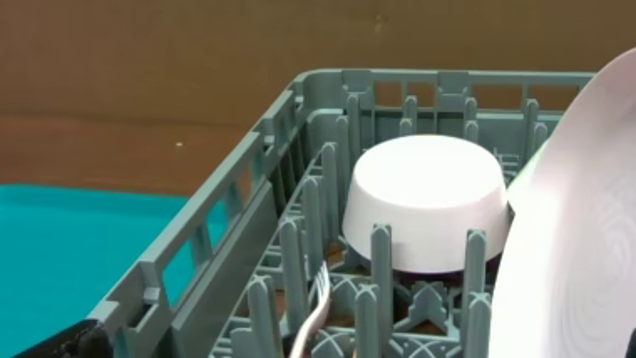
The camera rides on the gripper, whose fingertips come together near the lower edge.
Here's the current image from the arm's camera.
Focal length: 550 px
so is the plate at (630,255) left of the tool tip or what
Return a boolean.
false
tcp to the plate at (630,255) along the approach axis, how far
Round it.
13 cm
